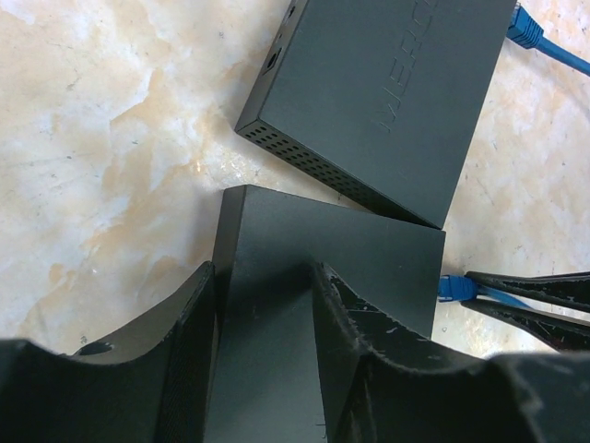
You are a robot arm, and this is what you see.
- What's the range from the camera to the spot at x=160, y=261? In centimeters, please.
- 14.9 cm
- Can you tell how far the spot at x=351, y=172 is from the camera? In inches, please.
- 6.3 in
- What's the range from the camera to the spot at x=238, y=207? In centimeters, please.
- 14.1 cm
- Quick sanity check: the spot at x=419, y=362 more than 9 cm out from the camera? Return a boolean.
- false
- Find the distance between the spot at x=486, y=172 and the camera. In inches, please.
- 9.3 in
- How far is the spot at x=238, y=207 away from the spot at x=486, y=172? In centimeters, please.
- 16.2 cm
